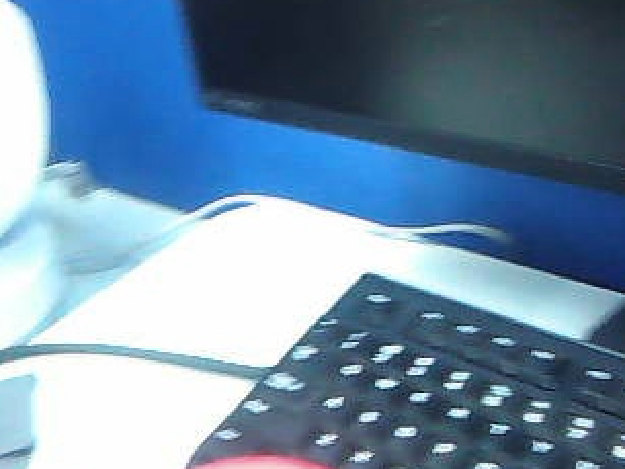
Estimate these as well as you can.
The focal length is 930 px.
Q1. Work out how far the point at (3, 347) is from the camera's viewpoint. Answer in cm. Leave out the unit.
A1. 52.7

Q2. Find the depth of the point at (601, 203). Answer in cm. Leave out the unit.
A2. 48.8

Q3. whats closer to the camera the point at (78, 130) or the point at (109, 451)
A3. point at (109, 451)

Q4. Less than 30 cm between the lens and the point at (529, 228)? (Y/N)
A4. N

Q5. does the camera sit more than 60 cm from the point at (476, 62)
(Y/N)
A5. N

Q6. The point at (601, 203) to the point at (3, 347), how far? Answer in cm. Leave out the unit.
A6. 33.6

